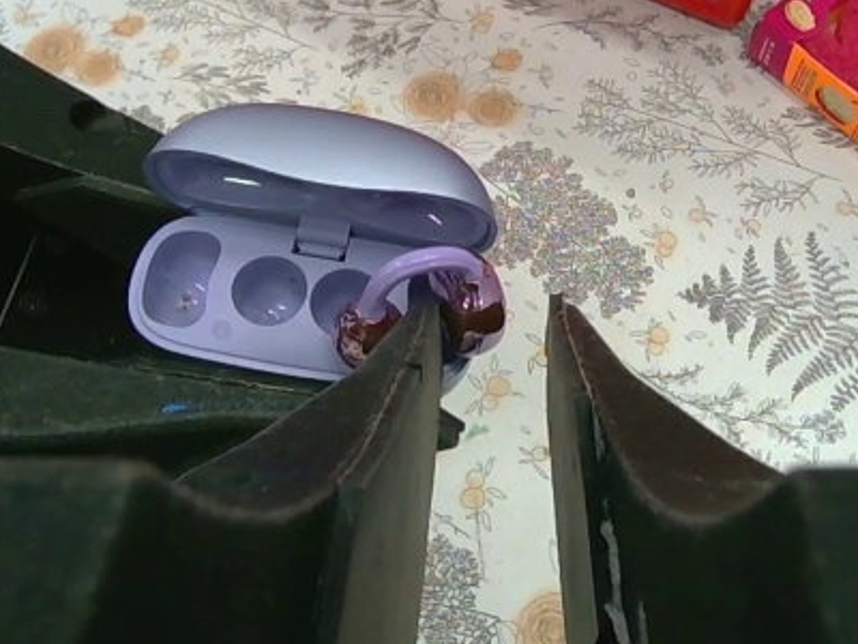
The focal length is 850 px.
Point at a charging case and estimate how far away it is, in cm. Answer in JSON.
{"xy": [301, 196], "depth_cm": 15.3}
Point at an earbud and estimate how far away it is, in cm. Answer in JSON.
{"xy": [468, 290], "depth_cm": 15.2}
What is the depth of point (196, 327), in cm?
15.0
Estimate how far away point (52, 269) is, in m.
0.177
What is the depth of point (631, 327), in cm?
47.9
